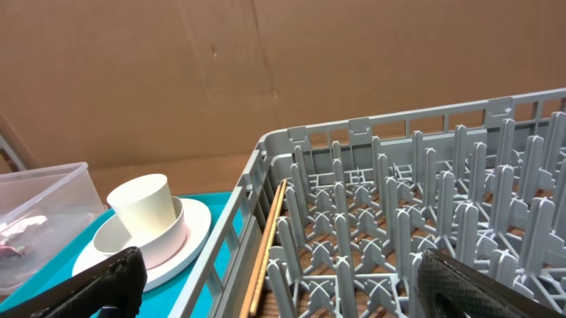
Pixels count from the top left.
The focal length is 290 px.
How far should the hand move laterally to line up with the wooden chopstick seen at (263, 247)? Roughly is fine. Write numbers in words.
Answer: Left: two centimetres
How far must you still advance to be level with the wooden chopstick seen at (263, 247)? Roughly is fine. Write numbers in words.
Answer: Nineteen centimetres
